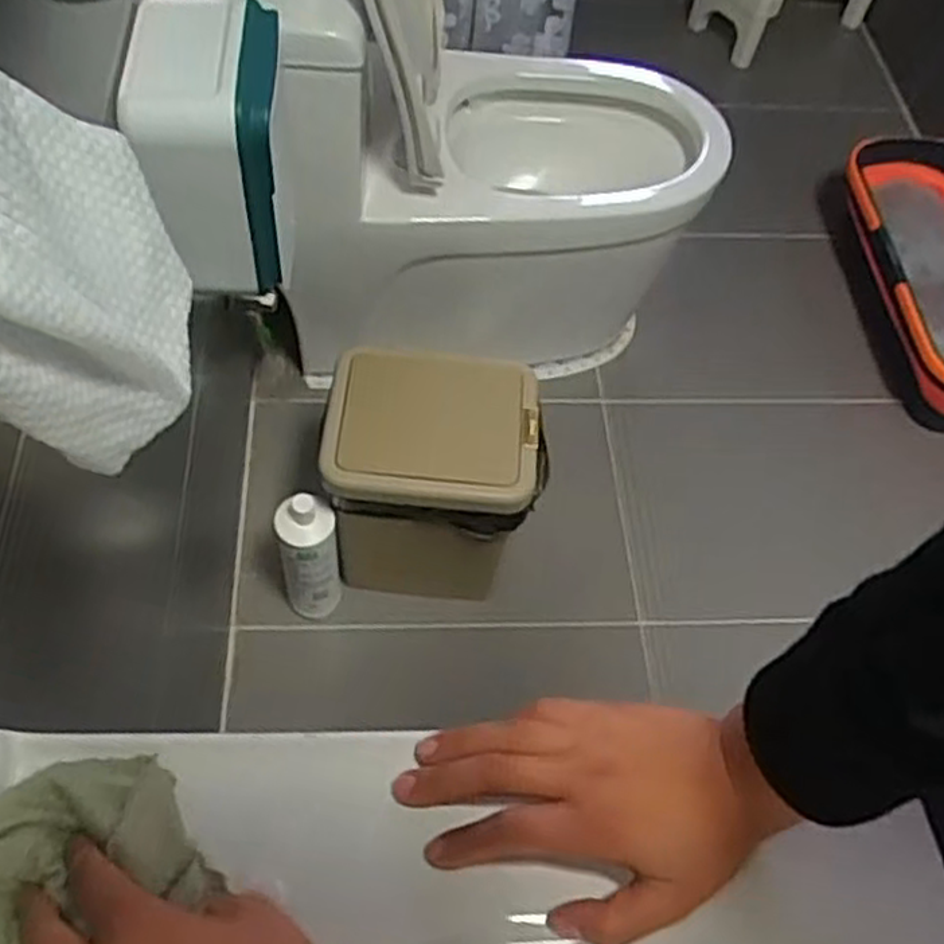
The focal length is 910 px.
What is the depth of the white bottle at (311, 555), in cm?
121.0
